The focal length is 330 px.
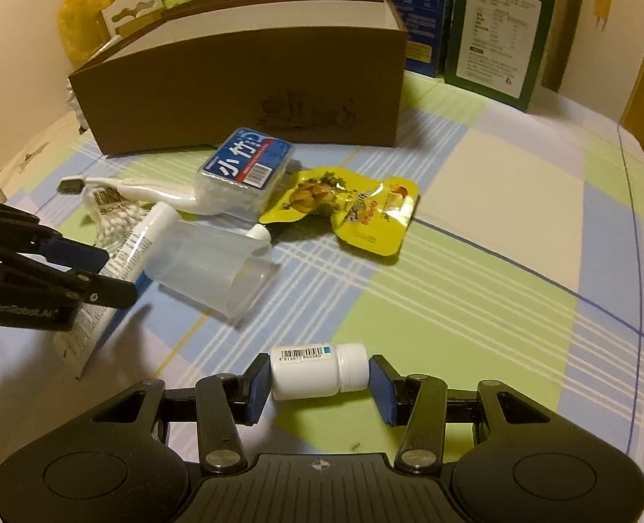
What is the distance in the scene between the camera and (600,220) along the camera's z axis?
0.235 metres

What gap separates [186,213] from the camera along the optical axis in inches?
9.98

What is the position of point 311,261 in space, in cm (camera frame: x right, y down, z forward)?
(-0.7, 0.0, 22.0)

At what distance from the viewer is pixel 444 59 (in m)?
0.391

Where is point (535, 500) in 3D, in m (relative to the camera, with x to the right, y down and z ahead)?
(0.036, 0.040, 0.037)

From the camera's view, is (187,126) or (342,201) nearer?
(342,201)

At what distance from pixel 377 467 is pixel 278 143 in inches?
9.94

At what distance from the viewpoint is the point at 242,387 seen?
9.8 cm

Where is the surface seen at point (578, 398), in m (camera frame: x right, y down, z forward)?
(0.160, 0.082, 0.149)

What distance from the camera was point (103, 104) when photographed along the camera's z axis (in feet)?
0.864

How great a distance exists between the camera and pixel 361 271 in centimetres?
21.3

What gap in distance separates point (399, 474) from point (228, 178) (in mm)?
204

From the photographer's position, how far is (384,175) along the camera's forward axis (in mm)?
269

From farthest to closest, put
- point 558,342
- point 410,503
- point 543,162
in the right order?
point 543,162
point 558,342
point 410,503

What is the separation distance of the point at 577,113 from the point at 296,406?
56.6cm

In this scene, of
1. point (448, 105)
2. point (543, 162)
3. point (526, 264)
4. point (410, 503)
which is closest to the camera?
point (410, 503)

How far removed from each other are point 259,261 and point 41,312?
0.128 meters

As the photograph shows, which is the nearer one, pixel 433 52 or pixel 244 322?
pixel 244 322

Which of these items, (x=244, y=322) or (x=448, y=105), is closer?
(x=244, y=322)

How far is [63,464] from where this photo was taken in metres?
0.040

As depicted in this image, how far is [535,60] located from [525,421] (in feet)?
1.380

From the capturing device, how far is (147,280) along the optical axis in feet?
0.697

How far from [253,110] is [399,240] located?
174 millimetres
